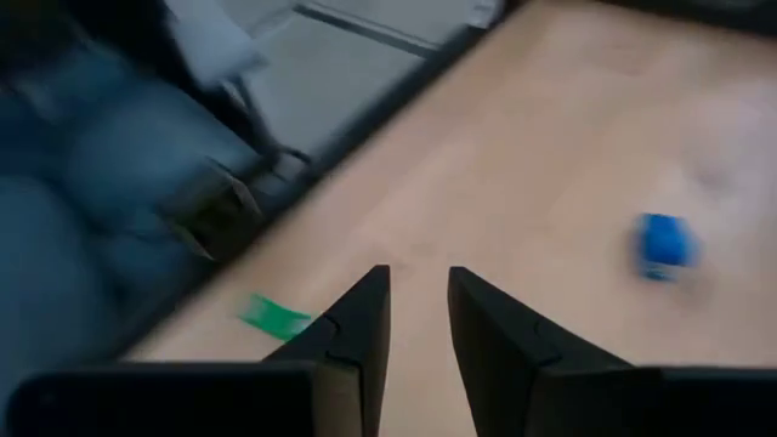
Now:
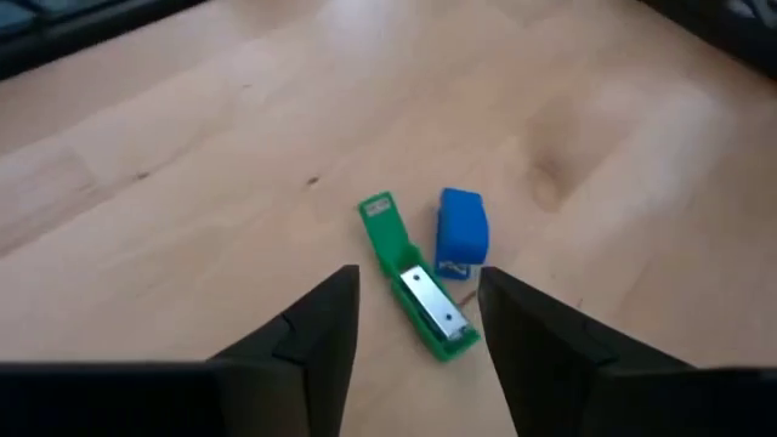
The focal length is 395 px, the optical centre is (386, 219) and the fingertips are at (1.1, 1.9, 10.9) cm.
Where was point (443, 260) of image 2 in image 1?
[650, 267]
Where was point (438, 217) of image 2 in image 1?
[645, 237]
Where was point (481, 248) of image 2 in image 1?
[675, 250]
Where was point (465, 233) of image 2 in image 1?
[665, 242]
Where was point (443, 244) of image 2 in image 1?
[652, 255]
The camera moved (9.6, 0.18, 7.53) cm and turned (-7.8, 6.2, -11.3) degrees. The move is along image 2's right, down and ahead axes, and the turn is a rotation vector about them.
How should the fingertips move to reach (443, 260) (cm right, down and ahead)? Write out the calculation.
Match in image 1: (650, 267)
Lens distortion: small
Without the rotation = (650, 267) rotated by (7.8, -6.2, 11.3) degrees = (581, 255)
Parallax in x = 581 - 443 = 138 px
Pixels from centre = 581 - 386 = 195 px
Depth = (focal length × move right - pixels from centre × move ahead) / parallax = (395 × 9.6 - 195 × 7.53) / 138 = (3792 - 1468.35) / 138 = 2323.65 / 138 = 16.8 cm
Right of the camera = (x - centre x) × depth / focal length = (443 - 386) × 16.8 / 395 = 2.4 cm
Down from the camera = (y - centre y) × depth / focal length = (260 - 219) × 16.8 / 395 = 1.7 cm
From the fingertips = (right, down, depth) - fingertips = (2.4, 1.7, 16.8) - (1.1, 1.9, 10.9) = (1.3, -0.2, 5.9) cm
Between the fingers? no
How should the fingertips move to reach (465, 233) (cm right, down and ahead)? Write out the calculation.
Match in image 1: (665, 242)
Lens distortion: small
Without the rotation = (665, 242) rotated by (7.8, -6.2, 11.3) degrees = (600, 235)
Parallax in x = 600 - 465 = 135 px
Pixels from centre = 600 - 386 = 214 px
Depth = (focal length × move right - pixels from centre × move ahead) / parallax = (395 × 9.6 - 214 × 7.53) / 135 = (3792 - 1611.42) / 135 = 2180.58 / 135 = 16.2 cm
Right of the camera = (x - centre x) × depth / focal length = (465 - 386) × 16.2 / 395 = 3.2 cm
Down from the camera = (y - centre y) × depth / focal length = (233 - 219) × 16.2 / 395 = 0.6 cm
From the fingertips = (right, down, depth) - fingertips = (3.2, 0.6, 16.2) - (1.1, 1.9, 10.9) = (2.1, -1.3, 5.3) cm
Between the fingers? no
